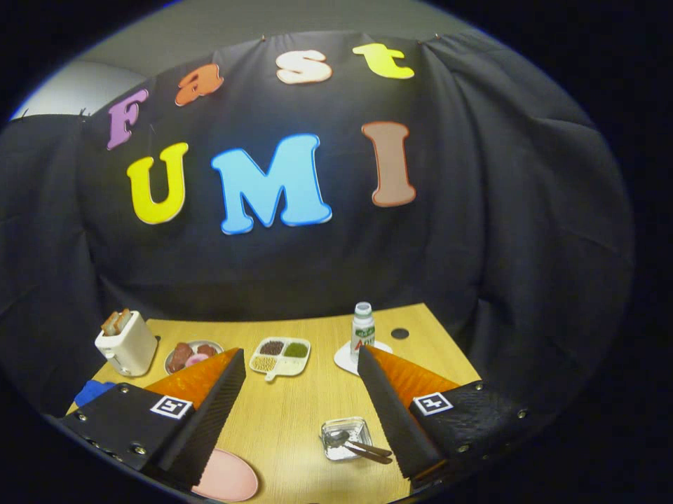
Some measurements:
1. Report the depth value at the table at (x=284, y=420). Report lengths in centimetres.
That's 34.6 centimetres.
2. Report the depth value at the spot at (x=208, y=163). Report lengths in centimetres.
That's 60.3 centimetres.
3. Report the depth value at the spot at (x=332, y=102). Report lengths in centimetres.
That's 57.8 centimetres.
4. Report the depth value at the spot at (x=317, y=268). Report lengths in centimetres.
That's 73.3 centimetres.
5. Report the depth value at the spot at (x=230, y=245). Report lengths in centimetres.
That's 68.9 centimetres.
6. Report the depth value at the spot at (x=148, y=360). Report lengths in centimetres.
That's 45.1 centimetres.
